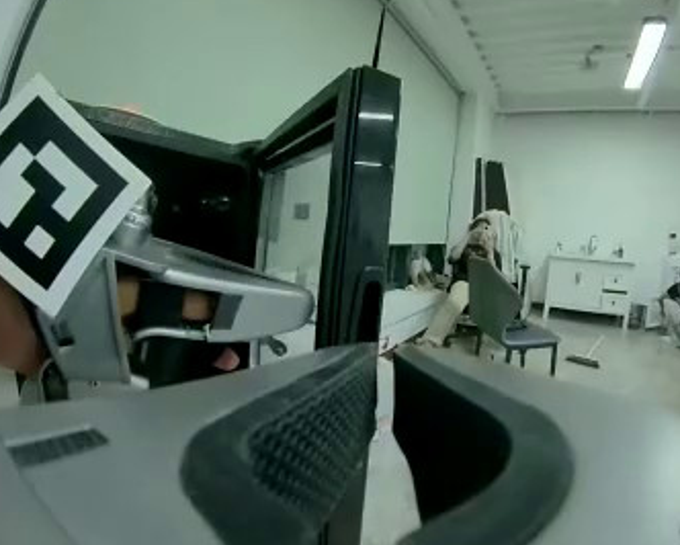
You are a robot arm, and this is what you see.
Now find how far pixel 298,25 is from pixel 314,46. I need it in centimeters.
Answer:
15.4 cm.
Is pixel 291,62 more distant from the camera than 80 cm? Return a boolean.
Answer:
True
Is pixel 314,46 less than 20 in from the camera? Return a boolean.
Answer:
False
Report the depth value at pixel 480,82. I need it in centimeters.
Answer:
298.6 cm.
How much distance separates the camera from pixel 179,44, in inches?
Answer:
36.0 in.
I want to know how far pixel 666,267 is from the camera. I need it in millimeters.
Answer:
2612 mm.
